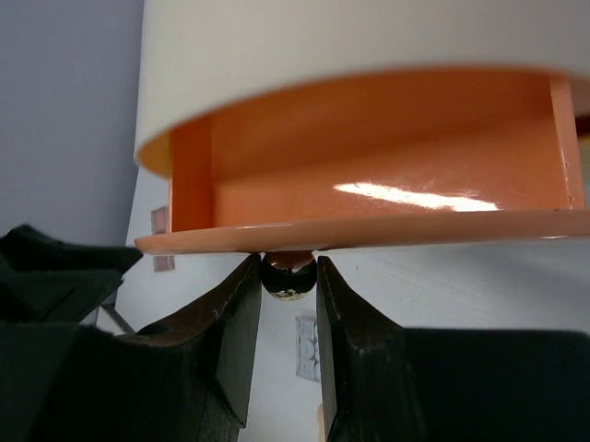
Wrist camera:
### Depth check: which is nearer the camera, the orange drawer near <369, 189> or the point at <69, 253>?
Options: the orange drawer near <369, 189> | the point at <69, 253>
the orange drawer near <369, 189>

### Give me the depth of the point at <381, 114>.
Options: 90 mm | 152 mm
152 mm

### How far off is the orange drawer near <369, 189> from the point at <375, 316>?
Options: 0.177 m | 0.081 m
0.081 m

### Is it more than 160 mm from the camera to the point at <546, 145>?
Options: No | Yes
No

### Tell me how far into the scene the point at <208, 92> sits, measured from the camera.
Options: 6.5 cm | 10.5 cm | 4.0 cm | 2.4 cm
10.5 cm

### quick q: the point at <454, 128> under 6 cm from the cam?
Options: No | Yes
No

